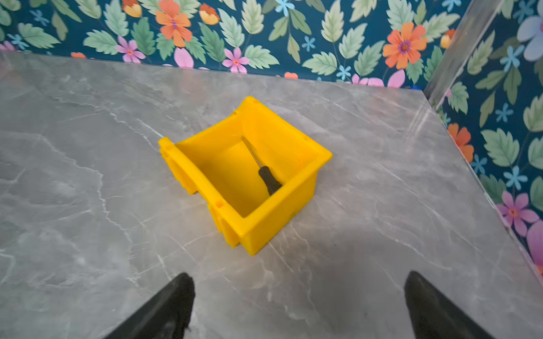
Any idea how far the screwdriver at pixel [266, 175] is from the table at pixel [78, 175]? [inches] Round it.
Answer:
10 in
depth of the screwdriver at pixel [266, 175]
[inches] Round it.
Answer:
11 in
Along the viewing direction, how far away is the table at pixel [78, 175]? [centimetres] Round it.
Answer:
31 cm
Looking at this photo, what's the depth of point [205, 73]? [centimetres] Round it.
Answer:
48 cm
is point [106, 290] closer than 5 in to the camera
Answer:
No
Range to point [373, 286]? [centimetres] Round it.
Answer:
21 cm
